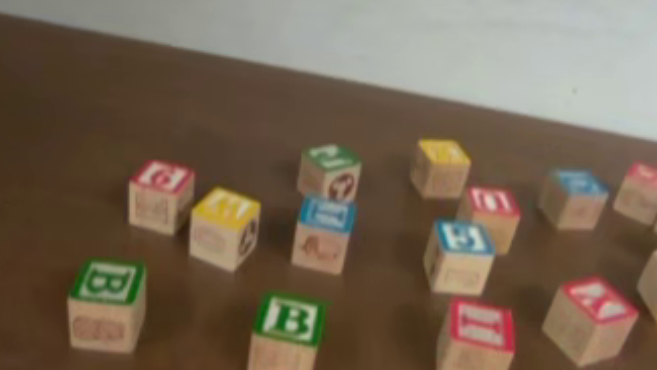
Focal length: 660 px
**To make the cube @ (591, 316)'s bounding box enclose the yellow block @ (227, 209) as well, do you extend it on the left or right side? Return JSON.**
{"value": "left"}

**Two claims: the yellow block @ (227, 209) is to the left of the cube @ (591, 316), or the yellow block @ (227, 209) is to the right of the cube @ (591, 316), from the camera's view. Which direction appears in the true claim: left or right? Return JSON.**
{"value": "left"}

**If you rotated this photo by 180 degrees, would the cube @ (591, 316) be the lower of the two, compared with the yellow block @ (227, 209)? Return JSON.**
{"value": "no"}

